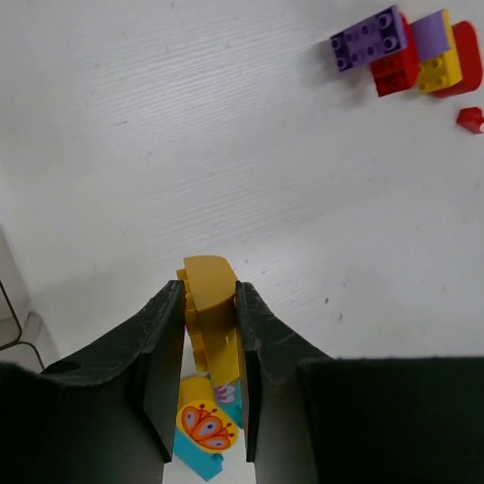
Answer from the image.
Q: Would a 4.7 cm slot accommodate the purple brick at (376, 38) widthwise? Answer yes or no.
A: Yes
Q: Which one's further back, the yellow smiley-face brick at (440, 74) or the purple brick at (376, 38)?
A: yellow smiley-face brick
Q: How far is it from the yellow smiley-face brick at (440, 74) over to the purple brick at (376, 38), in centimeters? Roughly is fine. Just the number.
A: 9
